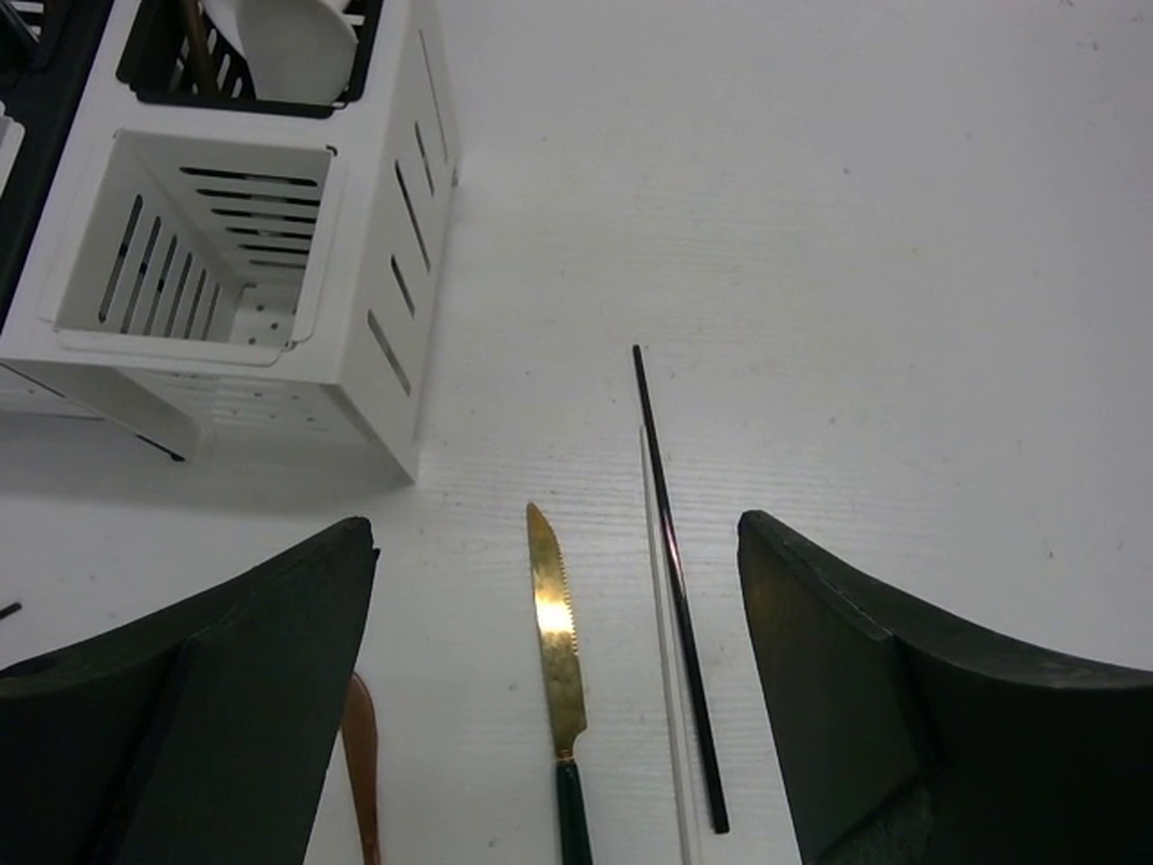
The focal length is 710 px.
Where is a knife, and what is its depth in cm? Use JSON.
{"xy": [550, 586], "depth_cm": 32.9}
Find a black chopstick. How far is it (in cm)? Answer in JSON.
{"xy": [717, 811], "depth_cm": 30.4}
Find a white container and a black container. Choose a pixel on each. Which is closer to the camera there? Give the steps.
White container: pixel (226, 289), depth ≈ 32.1 cm
Black container: pixel (154, 62), depth ≈ 25.4 cm
Depths: 25.4 < 32.1
Closer to the camera: black container
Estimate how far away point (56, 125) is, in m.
0.239
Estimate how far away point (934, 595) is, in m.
0.339
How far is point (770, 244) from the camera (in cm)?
39.0
